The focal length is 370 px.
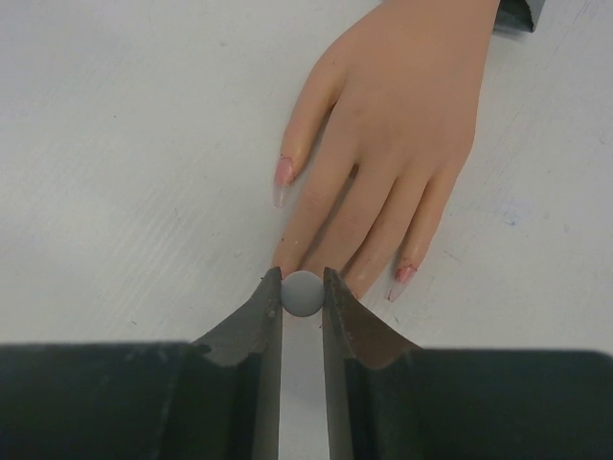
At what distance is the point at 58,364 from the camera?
0.034 meters

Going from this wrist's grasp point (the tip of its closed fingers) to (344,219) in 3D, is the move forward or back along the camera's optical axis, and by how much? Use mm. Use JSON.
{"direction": "forward", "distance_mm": 21}

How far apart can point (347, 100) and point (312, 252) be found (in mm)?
72

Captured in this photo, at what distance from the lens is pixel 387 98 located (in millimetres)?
165

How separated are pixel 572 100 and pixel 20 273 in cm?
30.6

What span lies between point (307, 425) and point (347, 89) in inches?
6.25

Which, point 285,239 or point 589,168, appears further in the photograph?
point 589,168

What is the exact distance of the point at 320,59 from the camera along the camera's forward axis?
186 millimetres

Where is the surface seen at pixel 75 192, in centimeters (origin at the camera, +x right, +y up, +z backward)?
(-12.2, 2.2, -19.4)

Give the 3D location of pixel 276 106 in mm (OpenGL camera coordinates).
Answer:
(-17, 69, -202)

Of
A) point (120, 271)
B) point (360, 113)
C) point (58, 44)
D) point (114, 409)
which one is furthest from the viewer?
point (58, 44)

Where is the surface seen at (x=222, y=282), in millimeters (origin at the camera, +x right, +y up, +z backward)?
(-42, -24, -186)

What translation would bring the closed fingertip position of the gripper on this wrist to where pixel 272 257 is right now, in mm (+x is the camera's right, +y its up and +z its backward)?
(-16, 6, -38)

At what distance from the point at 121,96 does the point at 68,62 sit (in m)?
0.038

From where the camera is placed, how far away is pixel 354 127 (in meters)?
0.166

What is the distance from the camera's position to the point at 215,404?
4.4 cm

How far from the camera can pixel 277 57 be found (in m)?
0.207

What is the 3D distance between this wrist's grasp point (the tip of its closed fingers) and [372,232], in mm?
44

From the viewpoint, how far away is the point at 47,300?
18.5 cm

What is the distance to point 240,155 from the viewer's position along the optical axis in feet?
0.648

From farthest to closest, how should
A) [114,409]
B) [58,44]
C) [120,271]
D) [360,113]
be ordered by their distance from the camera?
[58,44]
[120,271]
[360,113]
[114,409]

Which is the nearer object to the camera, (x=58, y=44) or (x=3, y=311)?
(x=3, y=311)

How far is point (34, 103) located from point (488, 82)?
0.250 metres

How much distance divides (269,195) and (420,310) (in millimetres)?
95

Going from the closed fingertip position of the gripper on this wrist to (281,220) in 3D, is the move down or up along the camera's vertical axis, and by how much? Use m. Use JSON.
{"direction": "up", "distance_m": 0.025}

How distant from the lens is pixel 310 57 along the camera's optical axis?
207 mm

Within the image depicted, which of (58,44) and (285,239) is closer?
(285,239)
